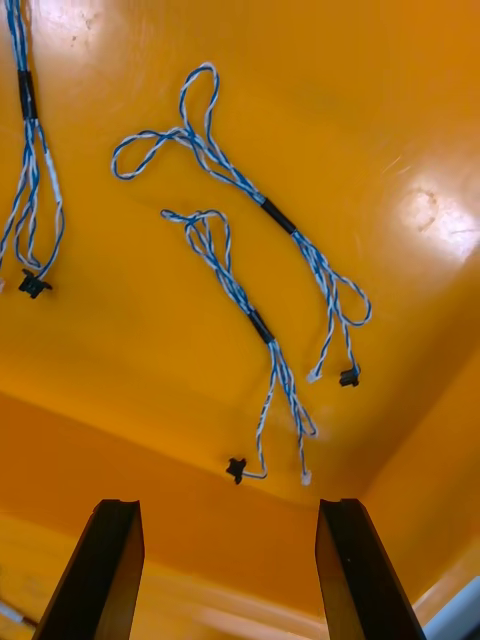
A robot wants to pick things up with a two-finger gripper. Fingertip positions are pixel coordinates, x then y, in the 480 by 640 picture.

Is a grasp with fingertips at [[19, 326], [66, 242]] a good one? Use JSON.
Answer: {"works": true}

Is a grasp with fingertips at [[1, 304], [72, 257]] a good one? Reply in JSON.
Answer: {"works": true}

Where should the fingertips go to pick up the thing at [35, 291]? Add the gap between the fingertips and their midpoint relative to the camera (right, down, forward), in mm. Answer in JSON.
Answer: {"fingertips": [[21, 307], [52, 257]], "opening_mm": 32, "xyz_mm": [-95, -18, 193]}

